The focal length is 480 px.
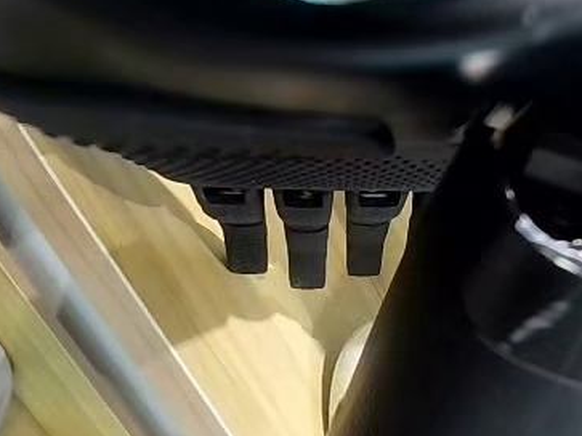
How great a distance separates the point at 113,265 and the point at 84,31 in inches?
4.00

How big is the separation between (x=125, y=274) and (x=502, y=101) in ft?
0.390

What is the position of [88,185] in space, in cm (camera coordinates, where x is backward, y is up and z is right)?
(-14.4, 0.8, -5.5)

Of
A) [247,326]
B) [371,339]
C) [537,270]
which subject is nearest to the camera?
[537,270]

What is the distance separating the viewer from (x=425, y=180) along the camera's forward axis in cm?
8.2

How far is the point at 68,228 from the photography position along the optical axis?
0.143 m

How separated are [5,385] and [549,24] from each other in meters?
0.451

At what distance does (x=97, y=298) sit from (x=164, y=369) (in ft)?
0.096

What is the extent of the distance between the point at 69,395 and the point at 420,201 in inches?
16.87

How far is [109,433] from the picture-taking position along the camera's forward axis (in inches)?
16.66

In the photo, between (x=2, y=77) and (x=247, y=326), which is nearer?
(x=2, y=77)

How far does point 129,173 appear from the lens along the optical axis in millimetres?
153

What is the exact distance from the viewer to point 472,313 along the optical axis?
0.049 metres

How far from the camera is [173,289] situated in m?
0.156

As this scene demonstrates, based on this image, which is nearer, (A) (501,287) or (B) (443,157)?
(A) (501,287)

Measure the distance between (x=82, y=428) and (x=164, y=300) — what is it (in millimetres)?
354

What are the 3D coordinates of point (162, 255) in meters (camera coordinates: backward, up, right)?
(-0.155, -0.012, -0.039)

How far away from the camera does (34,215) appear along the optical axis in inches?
5.60

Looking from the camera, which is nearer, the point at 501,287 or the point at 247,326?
the point at 501,287

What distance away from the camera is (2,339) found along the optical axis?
0.416m

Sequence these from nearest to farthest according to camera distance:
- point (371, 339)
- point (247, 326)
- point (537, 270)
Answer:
point (537, 270) → point (371, 339) → point (247, 326)

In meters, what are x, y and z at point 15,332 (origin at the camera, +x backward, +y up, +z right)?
(-0.423, -0.096, -0.226)

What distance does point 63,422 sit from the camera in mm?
425
